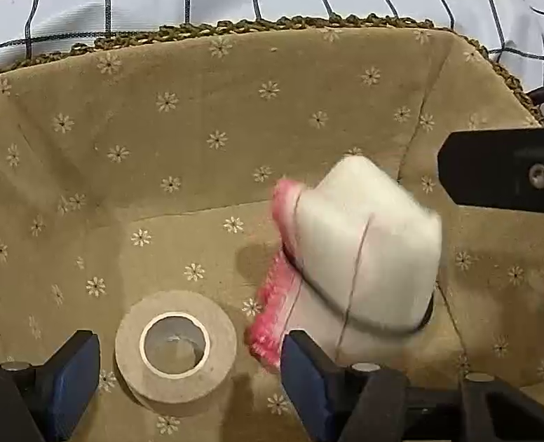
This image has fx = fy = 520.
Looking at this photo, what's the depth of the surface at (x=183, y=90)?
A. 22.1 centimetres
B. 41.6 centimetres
A
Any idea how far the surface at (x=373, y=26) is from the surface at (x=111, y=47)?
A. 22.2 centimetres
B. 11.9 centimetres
B
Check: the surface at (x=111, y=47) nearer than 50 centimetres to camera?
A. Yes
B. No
A
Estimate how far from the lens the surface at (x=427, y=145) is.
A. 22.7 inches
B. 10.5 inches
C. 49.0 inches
B
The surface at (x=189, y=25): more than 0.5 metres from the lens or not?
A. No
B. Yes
A
